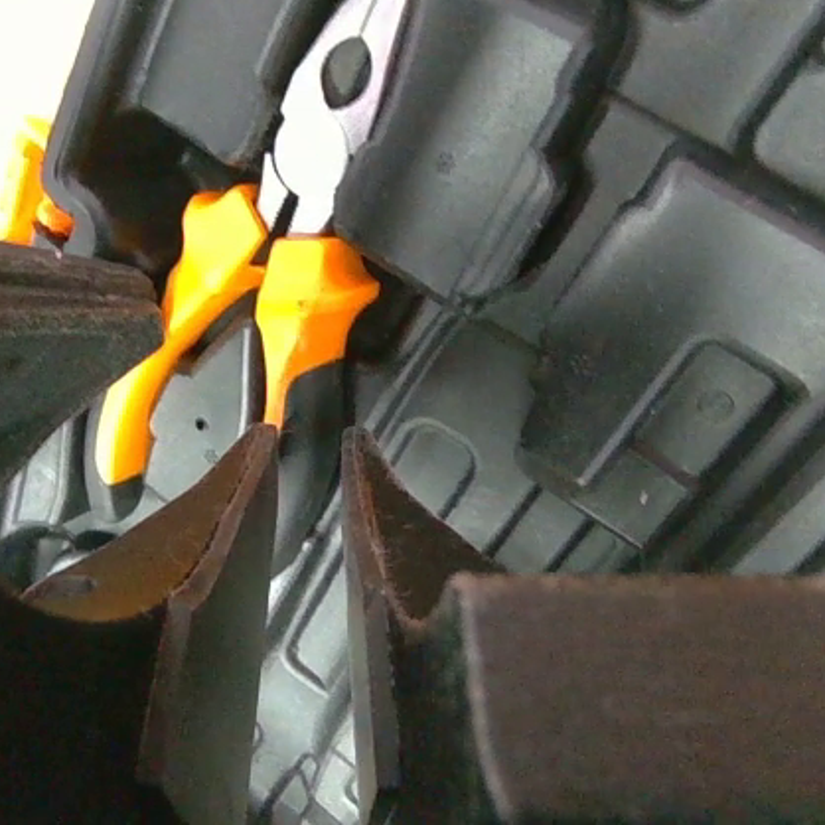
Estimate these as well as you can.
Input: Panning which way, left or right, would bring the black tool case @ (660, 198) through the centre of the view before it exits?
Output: right
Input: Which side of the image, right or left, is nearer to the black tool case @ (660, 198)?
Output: right
